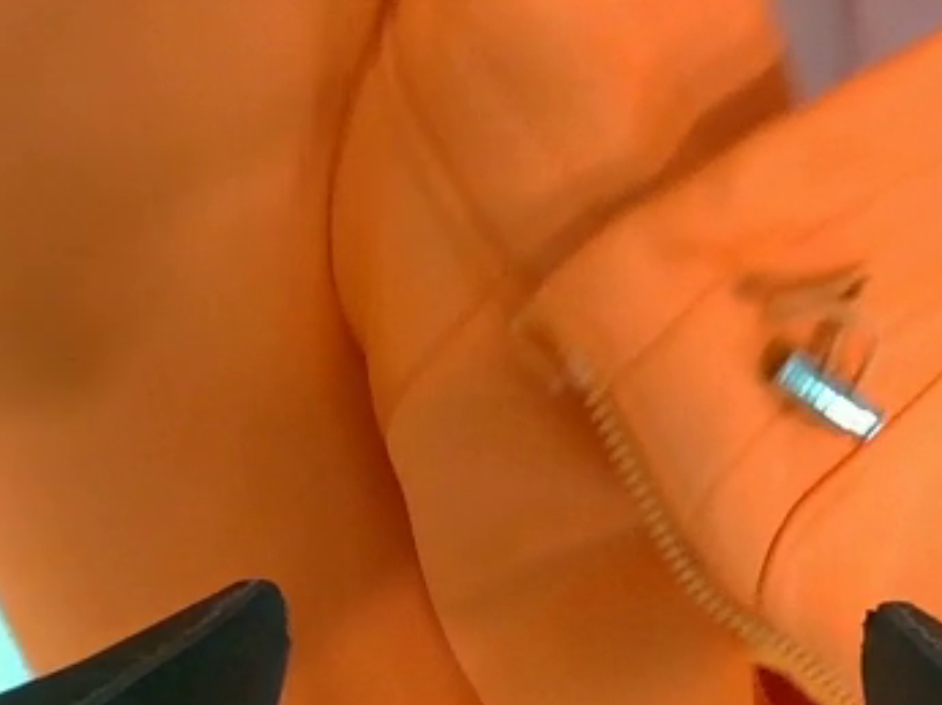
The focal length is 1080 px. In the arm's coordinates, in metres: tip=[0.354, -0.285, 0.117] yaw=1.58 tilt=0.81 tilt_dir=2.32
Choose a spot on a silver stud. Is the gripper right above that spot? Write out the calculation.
Silver stud: pixel (825, 394)
Where the gripper would land: (334, 461)
Offset right in the image ≈ 0.063 m
Offset up in the image ≈ 0.018 m
Image right, in the arm's axes = (cos(yaw), sin(yaw)) = (cos(1.58), sin(1.58)) = (-0.009, 1.000)
Image up, in the arm's axes = (-sin(yaw), cos(yaw)) = (-1.000, -0.009)
Move = offset right * image right + offset up * image up = 0.063 * (-0.009, 1.000) + 0.018 * (-1.000, -0.009) = (-0.019, 0.063) m
New position = tip + move = (0.354, -0.285) + (-0.019, 0.063) = (0.335, -0.222) m
Length of the move = sqrt((-0.019)^2 + 0.063^2) = 0.066 m
Lined up (within 0.02 m)? 0.066 >= 0.02, so no
